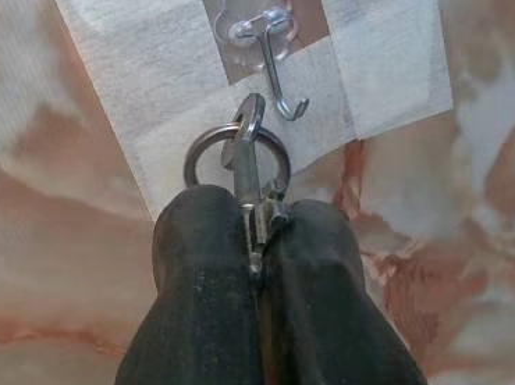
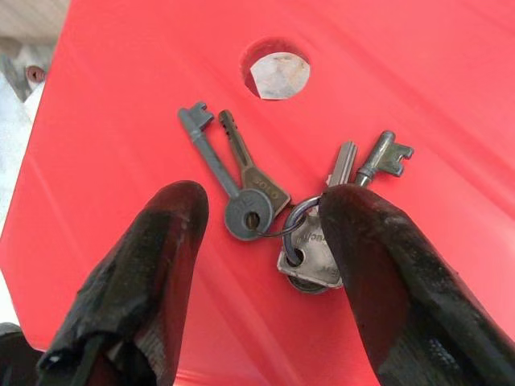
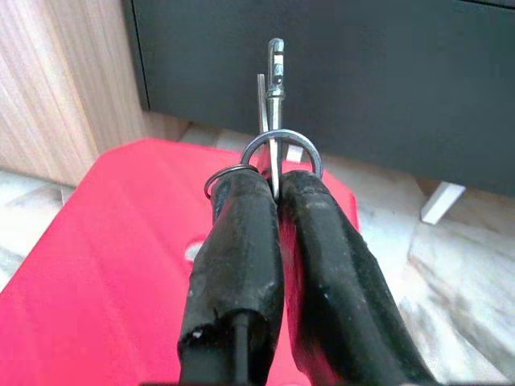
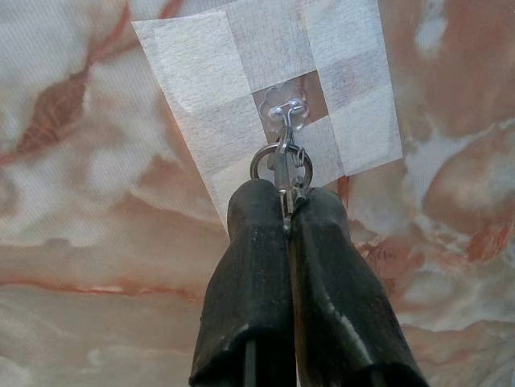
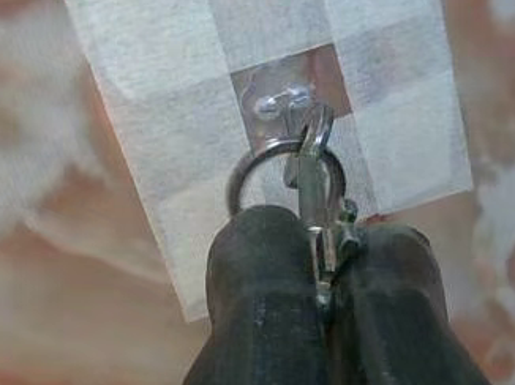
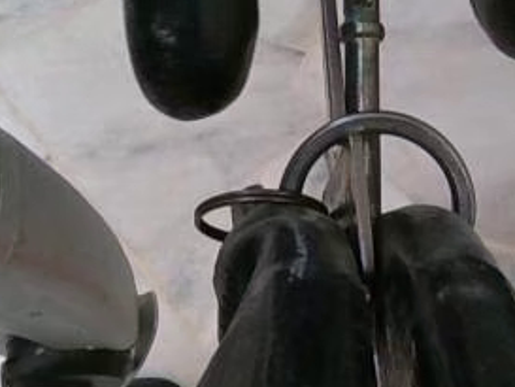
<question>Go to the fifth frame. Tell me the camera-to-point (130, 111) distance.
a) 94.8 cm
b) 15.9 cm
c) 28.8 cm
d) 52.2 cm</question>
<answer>b</answer>
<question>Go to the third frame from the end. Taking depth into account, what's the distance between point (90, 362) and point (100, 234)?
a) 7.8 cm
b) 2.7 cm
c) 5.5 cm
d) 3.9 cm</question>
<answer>a</answer>
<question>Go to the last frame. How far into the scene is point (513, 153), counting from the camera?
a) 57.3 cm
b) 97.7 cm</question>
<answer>b</answer>
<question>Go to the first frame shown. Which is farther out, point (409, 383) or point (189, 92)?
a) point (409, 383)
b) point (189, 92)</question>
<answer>b</answer>
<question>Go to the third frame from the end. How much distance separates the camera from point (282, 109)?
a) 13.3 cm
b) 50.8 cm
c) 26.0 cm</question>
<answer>a</answer>
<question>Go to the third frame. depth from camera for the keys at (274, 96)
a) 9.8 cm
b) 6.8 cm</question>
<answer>a</answer>
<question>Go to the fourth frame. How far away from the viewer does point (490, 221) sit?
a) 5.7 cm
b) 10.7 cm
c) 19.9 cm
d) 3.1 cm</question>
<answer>c</answer>
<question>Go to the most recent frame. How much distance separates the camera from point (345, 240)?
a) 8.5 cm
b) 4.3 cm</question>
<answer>a</answer>
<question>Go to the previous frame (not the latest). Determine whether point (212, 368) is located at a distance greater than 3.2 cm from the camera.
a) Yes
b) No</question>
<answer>a</answer>
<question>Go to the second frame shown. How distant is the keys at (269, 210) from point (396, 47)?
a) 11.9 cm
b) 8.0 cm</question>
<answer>b</answer>
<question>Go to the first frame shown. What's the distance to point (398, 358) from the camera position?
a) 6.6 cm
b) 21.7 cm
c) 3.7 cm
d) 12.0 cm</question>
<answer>a</answer>
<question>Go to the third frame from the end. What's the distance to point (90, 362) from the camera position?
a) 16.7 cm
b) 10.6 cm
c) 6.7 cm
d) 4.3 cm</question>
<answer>a</answer>
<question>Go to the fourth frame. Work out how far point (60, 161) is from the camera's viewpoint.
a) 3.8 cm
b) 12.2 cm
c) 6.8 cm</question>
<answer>b</answer>
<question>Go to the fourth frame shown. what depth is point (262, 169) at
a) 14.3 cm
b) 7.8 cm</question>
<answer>a</answer>
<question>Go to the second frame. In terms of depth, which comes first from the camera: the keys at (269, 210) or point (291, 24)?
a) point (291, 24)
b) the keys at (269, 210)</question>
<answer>b</answer>
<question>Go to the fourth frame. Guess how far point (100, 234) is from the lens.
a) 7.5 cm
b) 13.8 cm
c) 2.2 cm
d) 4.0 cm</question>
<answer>b</answer>
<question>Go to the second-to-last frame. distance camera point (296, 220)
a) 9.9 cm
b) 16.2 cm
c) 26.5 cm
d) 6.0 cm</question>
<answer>a</answer>
